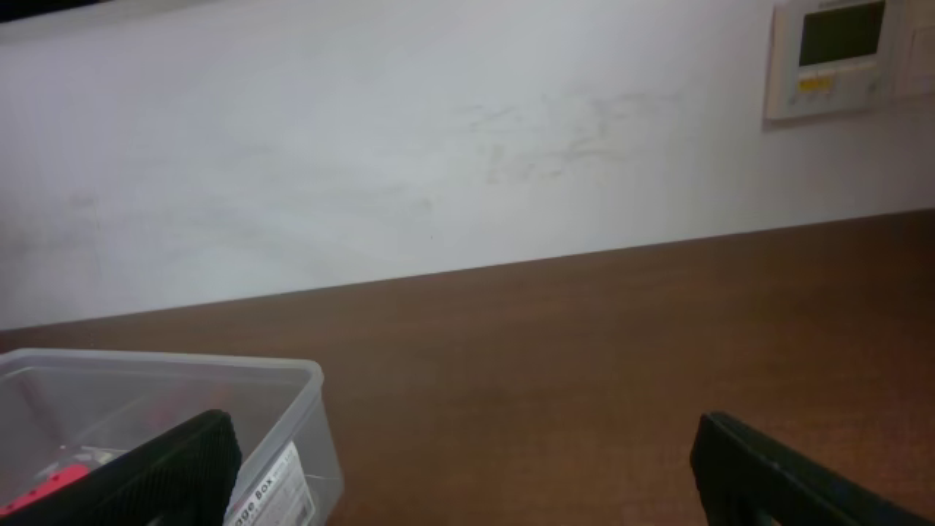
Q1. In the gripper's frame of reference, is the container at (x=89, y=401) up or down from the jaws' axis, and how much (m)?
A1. Down: 0.191 metres

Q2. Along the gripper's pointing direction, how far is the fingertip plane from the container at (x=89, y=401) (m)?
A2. 0.226 metres

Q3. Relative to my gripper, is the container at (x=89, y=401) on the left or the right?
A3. Left

